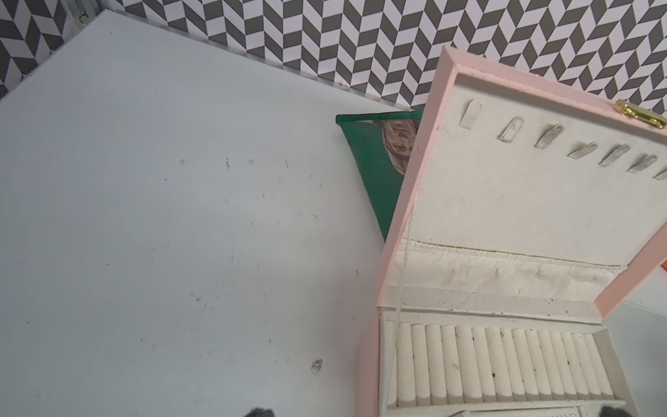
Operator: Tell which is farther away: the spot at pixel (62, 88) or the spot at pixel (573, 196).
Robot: the spot at pixel (62, 88)
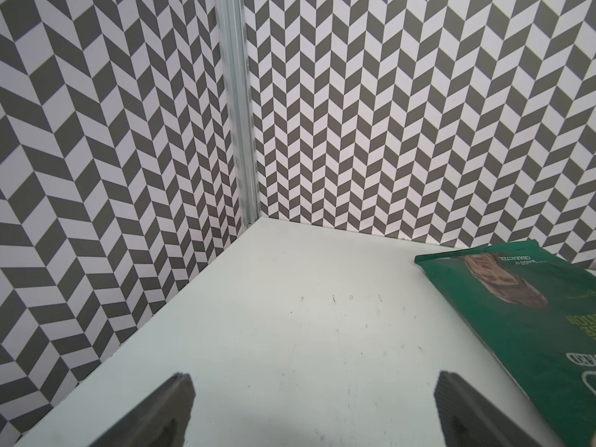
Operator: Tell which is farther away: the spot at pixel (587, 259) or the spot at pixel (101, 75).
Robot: the spot at pixel (587, 259)
